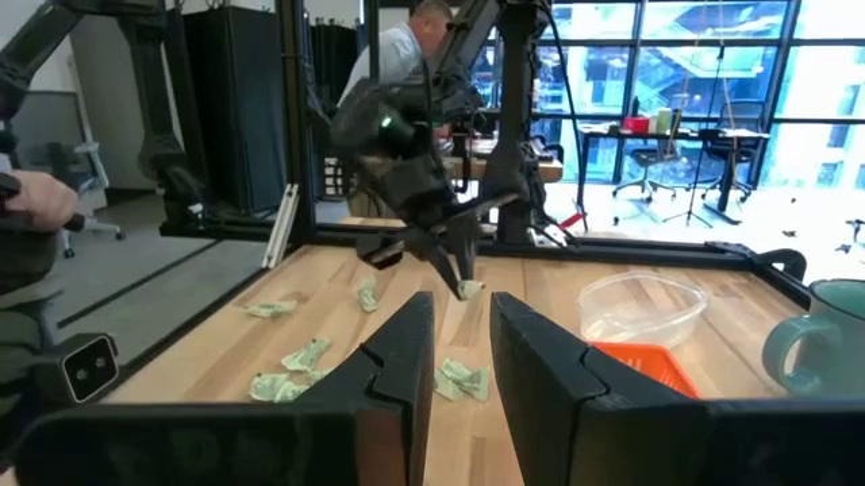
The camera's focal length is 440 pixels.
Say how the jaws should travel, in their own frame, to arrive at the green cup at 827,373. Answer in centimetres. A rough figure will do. 31 centimetres to the right, 17 centimetres down, 20 centimetres forward.
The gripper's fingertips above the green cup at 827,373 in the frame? Yep.
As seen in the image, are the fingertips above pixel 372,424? Yep.
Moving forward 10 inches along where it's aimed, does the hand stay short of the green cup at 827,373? Nope.
